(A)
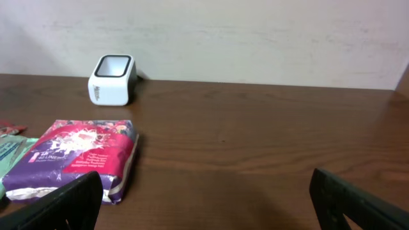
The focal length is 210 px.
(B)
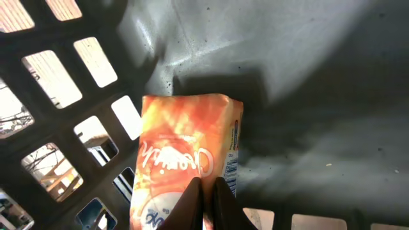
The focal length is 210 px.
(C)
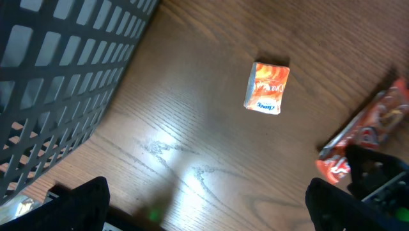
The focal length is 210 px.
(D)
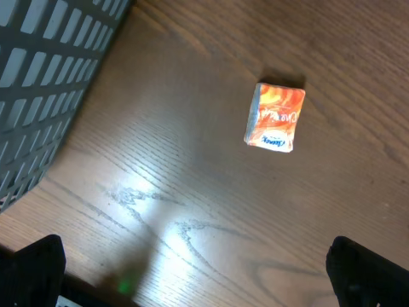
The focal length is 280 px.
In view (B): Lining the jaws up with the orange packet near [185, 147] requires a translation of 8 millimeters to the left and 18 millimeters up.
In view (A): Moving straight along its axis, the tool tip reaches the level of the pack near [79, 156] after 135 millimeters.
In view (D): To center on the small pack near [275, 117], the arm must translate right.
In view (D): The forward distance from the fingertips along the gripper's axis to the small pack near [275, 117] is 234 millimeters.
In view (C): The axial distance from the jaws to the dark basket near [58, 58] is 94 millimeters.
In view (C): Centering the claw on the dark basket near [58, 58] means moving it 115 millimeters to the left and 42 millimeters up.
